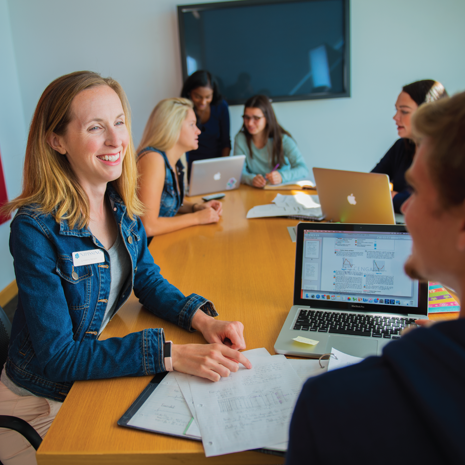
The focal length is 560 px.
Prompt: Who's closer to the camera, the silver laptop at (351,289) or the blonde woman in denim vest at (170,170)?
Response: The silver laptop

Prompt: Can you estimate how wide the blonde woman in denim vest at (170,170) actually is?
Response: About 0.40 meters

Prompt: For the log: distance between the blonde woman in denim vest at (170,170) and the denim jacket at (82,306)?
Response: About 1.23 meters

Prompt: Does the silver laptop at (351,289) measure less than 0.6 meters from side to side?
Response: Yes

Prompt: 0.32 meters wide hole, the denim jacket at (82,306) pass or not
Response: No

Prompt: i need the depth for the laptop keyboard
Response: About 1.30 meters

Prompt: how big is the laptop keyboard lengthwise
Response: About 0.28 meters

